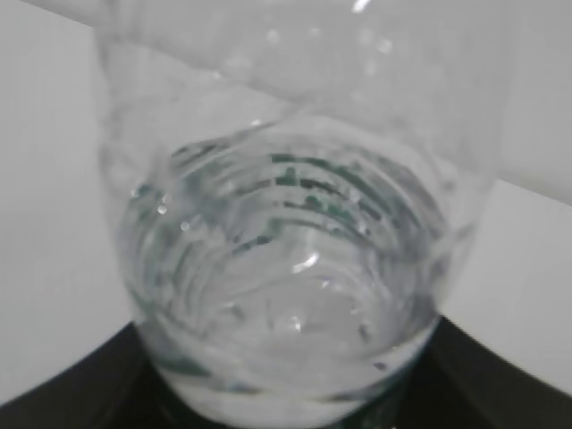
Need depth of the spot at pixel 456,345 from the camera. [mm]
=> 83
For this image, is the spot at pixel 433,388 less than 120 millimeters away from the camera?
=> yes
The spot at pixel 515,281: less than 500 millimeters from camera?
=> yes
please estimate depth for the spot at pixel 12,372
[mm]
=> 214
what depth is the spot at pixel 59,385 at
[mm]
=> 69
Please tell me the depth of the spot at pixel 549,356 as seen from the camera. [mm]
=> 253
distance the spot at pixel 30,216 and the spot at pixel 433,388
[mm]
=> 299
